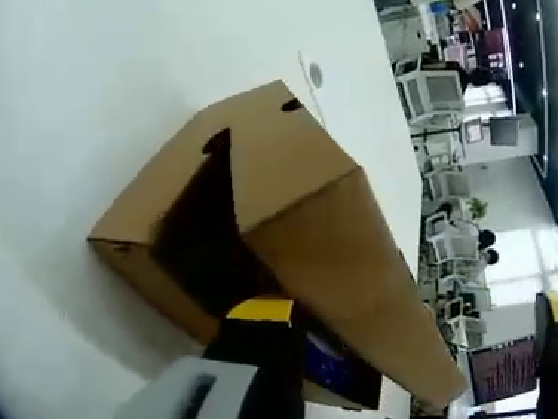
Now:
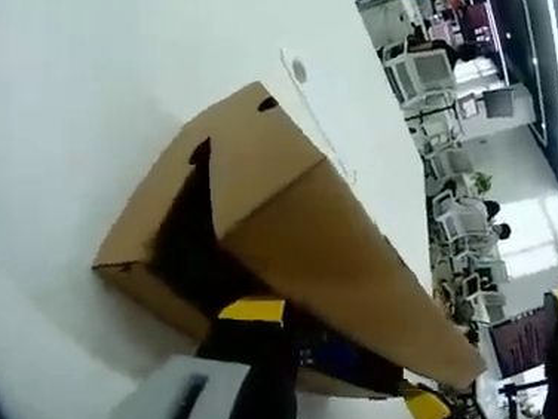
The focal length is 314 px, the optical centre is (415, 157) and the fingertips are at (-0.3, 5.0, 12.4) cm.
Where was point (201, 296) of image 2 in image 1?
[200, 288]
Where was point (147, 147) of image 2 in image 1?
[160, 127]
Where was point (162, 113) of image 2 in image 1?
[175, 98]
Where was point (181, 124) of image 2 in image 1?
[195, 110]
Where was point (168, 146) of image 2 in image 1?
[180, 130]
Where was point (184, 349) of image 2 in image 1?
[184, 344]
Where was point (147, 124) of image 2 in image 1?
[160, 106]
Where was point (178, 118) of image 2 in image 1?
[191, 104]
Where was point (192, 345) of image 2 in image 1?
[189, 339]
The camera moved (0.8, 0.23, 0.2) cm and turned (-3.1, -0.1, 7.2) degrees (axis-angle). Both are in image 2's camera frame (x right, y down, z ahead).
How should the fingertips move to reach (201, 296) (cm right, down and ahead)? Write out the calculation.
In image 1: (200, 288)
Lens distortion: too large to triangulate
Depth by eye ~ 10.9 cm
Right of the camera ~ -9.8 cm
Down from the camera ~ 6.4 cm
From the fingertips = (right, down, depth) - fingertips = (-9.8, 6.4, 10.9) - (-0.3, 5.0, 12.4) = (-9.5, 1.4, -1.5) cm
Between the fingers? no
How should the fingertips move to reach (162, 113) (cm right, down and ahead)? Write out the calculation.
In image 1: (175, 98)
Lens distortion: too large to triangulate
Depth by eye ~ 19.1 cm
Right of the camera ~ -20.5 cm
Down from the camera ~ -3.6 cm
From the fingertips = (right, down, depth) - fingertips = (-20.5, -3.6, 19.1) - (-0.3, 5.0, 12.4) = (-20.2, -8.6, 6.7) cm
Between the fingers? no
